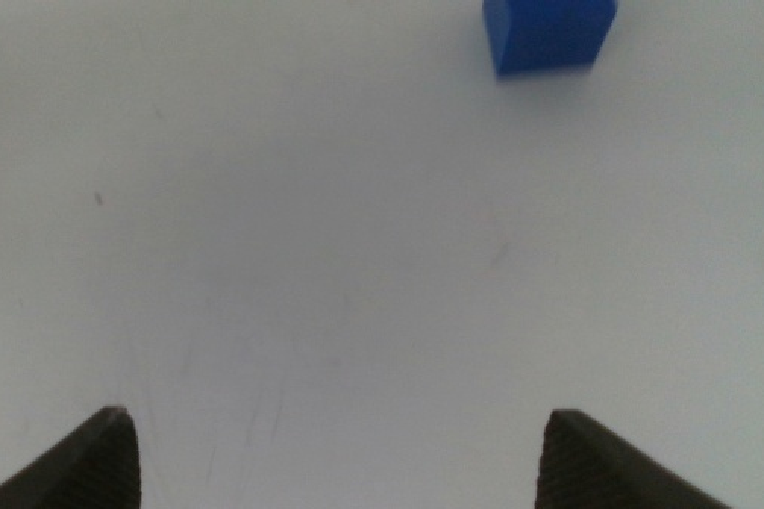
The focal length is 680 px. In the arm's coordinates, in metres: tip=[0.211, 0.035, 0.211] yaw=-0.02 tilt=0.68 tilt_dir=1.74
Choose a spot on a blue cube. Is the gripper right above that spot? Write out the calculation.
Blue cube: at (549, 35)
Spot straight below the gripper: (385, 479)
Gap right in the picture ≈ 0.088 m
Gap up in the picture ≈ 0.210 m
Picture right, in the arm's axes = (cos(yaw), sin(yaw)) = (cos(-0.02), sin(-0.02)) = (1.000, -0.020)
Picture up, in the arm's axes = (-sin(yaw), cos(yaw)) = (0.020, 1.000)
Move = gap right * picture right + gap up * picture up = 0.088 * (1.000, -0.020) + 0.210 * (0.020, 1.000) = (0.092, 0.208) m
New position = tip + move = (0.211, 0.035) + (0.092, 0.208) = (0.303, 0.243) m
Length of the move = sqrt(0.092^2 + 0.208^2) = 0.227 m
Lined up (within 0.02 m)? 0.227 >= 0.02, so no
